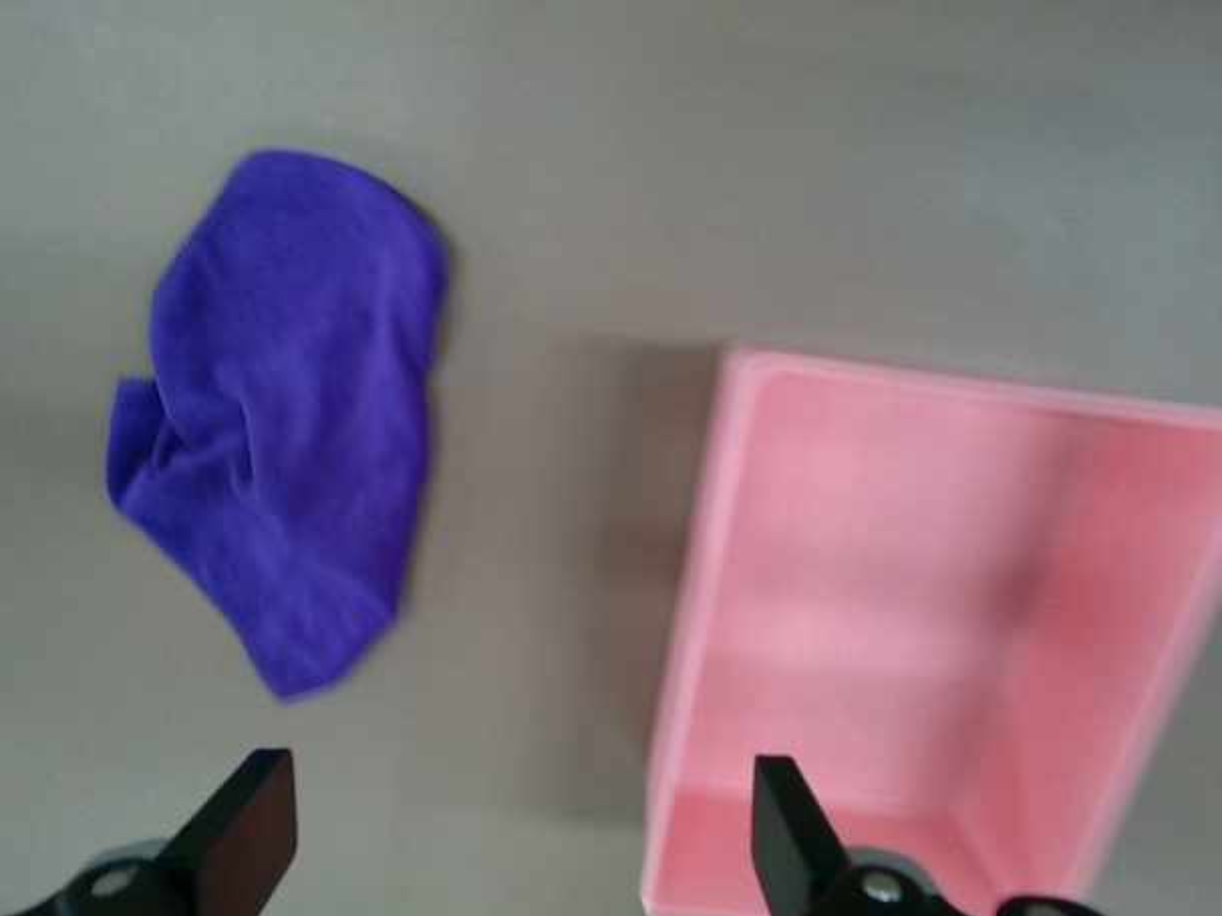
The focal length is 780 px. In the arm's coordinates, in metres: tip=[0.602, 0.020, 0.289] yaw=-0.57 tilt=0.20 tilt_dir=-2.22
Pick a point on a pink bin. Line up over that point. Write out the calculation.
Pink bin: at (951, 588)
Where the gripper would land: (566, 430)
Offset right in the image ≈ 0.232 m
Offset up in the image ≈ -0.099 m
Image right, in the arm's axes = (cos(yaw), sin(yaw)) = (cos(-0.57), sin(-0.57)) = (0.842, -0.540)
Image up, in the arm's axes = (-sin(yaw), cos(yaw)) = (0.540, 0.842)
Move = offset right × image right + offset up × image up = 0.232 × (0.842, -0.540) + (-0.099) × (0.540, 0.842) = (0.142, -0.209) m
New position = tip + move = (0.602, 0.020) + (0.142, -0.209) = (0.744, -0.189) m
Distance to move = √(0.142² + (-0.209)²) = 0.253 m
Lined up already (within 0.02 m)? 0.253 ≥ 0.02, so no
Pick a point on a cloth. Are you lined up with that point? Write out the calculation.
Cloth: at (266, 462)
Where the gripper would land: (566, 430)
Offset right in the image ≈ -0.167 m
Offset up in the image ≈ -0.011 m
Image right, in the arm's axes = (cos(yaw), sin(yaw)) = (cos(-0.57), sin(-0.57)) = (0.842, -0.540)
Image up, in the arm's axes = (-sin(yaw), cos(yaw)) = (0.540, 0.842)
Move = offset right × image right + offset up × image up = -0.167 × (0.842, -0.540) + (-0.011) × (0.540, 0.842) = (-0.147, 0.081) m
New position = tip + move = (0.602, 0.020) + (-0.147, 0.081) = (0.455, 0.101) m
Distance to move = √((-0.147)² + 0.081²) = 0.168 m
Lined up (within 0.02 m)? 0.168 ≥ 0.02, so no
